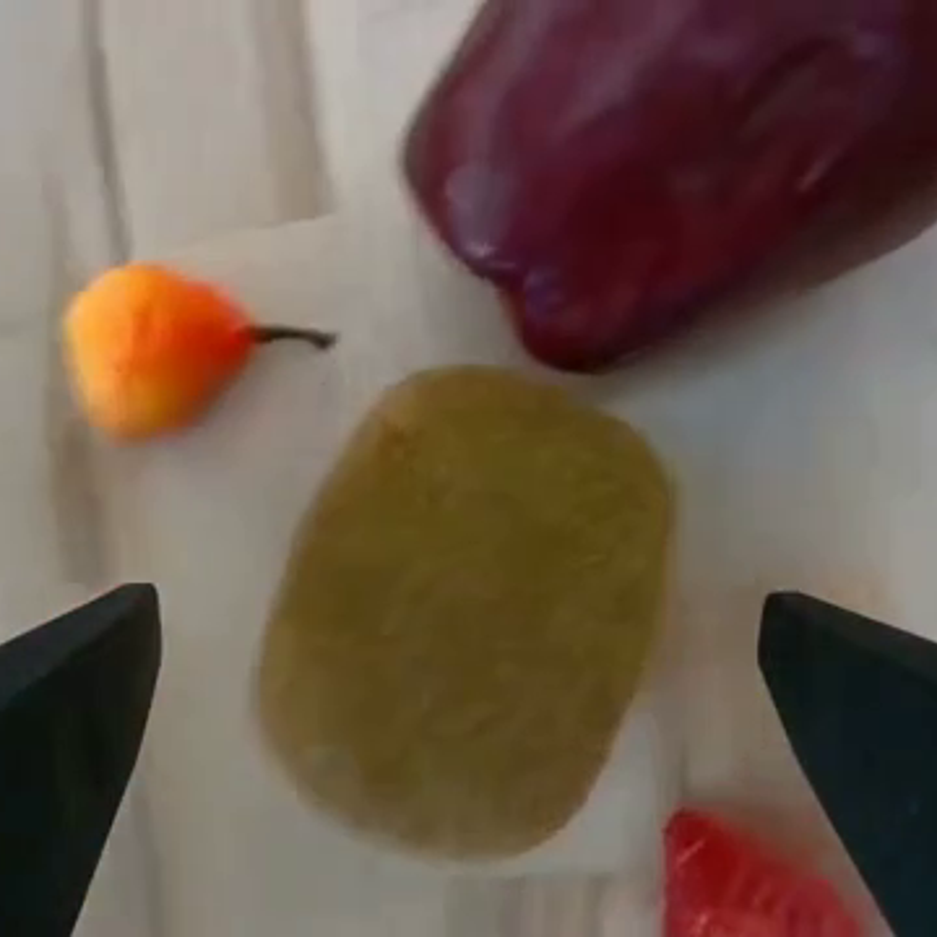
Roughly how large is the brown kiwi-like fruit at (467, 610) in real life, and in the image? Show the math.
Physical span: about 6.7 cm
Endpoints: (382, 833), (554, 386)
Span in the image = sqrt((554 - 382)^2 + (833 - 386)^2) = 479 px
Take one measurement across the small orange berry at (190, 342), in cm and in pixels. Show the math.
Physical span: about 2.6 cm
Endpoints: (145, 264), (220, 394)
Span in the image = sqrt((220 - 145)^2 + (394 - 264)^2) = 150 px
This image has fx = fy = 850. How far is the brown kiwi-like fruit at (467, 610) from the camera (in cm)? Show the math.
Distance = focal length * physical span / span in the image = 850 * 6.7 / 479 = 11.9 cm
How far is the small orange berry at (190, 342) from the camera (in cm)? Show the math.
Distance = focal length * physical span / span in the image = 850 * 2.6 / 150 = 14.7 cm
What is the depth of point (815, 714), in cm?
9.6
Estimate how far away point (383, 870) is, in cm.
16.0
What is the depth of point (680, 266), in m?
0.105
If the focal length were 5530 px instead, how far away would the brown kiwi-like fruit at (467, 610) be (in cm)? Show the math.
Distance = focal length * physical span / span in the image = 5530 * 6.7 / 479 = 77.4 cm
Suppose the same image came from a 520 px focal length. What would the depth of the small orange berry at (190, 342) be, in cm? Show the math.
Distance = focal length * physical span / span in the image = 520 * 2.6 / 150 = 9.0 cm
